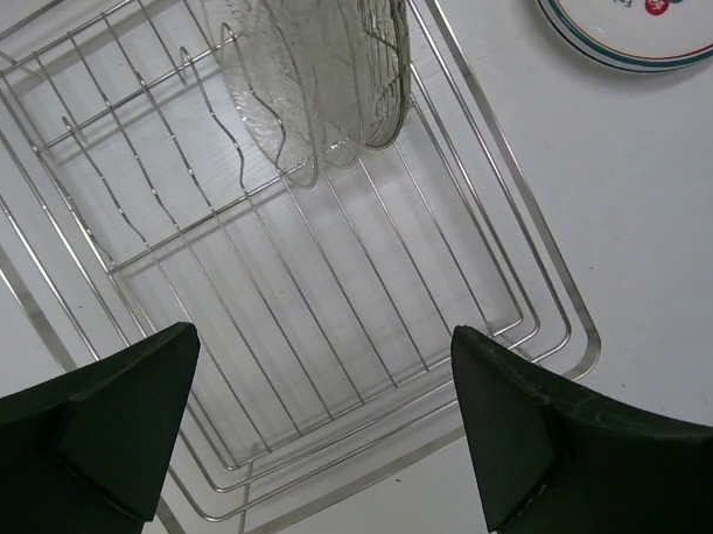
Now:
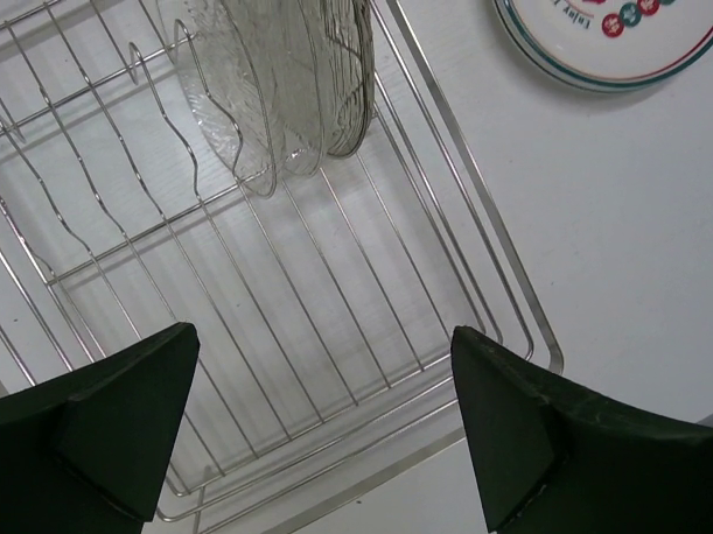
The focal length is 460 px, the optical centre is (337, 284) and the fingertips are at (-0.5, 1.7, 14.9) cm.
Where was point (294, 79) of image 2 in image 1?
[333, 74]
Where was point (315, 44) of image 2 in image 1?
[353, 40]
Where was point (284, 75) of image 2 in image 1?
[323, 71]
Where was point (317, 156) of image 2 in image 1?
[356, 148]
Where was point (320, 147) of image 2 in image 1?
[358, 138]
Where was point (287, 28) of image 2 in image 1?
[326, 25]
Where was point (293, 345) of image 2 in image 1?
[334, 330]
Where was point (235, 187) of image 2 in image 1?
[278, 179]
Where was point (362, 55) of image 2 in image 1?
[398, 48]
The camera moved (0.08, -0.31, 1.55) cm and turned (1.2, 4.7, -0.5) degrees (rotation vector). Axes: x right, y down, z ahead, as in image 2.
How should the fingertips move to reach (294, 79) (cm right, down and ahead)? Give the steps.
In image 1: (333, 74)
Lens distortion: small
With the camera's turn undone = (333, 74) rotated by (-1.2, -4.7, 0.5) degrees = (297, 85)
Disparity in y = 85 - 79 = 6 px, too small to triangulate
Estimated depth ≈ 23.2 cm
Right of the camera = (x - centre x) · depth / focal length = (294 - 337) · 23.2 / 460 = -2.2 cm
Down from the camera = (y - centre y) · depth / focal length = (79 - 284) · 23.2 / 460 = -10.3 cm
From the fingertips = (right, down, depth) - fingertips = (-2.2, -10.3, 23.2) - (-0.5, 1.7, 14.9) = (-1.7, -12.0, 8.3) cm
Between the fingers? no
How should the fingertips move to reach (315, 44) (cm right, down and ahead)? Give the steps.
In image 1: (353, 40)
Lens distortion: small
With the camera's turn undone = (353, 40) rotated by (-1.2, -4.7, 0.5) degrees = (317, 52)
Disparity in y = 52 - 44 = 8 px, too small to triangulate
Estimated depth ≈ 22.6 cm
Right of the camera = (x - centre x) · depth / focal length = (315 - 337) · 22.6 / 460 = -1.1 cm
Down from the camera = (y - centre y) · depth / focal length = (44 - 284) · 22.6 / 460 = -11.8 cm
From the fingertips = (right, down, depth) - fingertips = (-1.1, -11.8, 22.6) - (-0.5, 1.7, 14.9) = (-0.6, -13.5, 7.7) cm
Between the fingers? no
